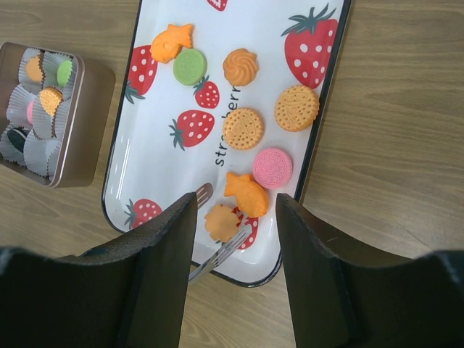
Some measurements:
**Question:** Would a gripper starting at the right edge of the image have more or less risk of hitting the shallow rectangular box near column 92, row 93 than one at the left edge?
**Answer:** Less

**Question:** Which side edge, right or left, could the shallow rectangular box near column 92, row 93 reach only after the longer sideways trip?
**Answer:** Right

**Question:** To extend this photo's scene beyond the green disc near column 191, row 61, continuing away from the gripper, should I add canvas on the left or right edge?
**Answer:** Left

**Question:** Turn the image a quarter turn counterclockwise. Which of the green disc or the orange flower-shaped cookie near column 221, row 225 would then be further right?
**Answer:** The orange flower-shaped cookie

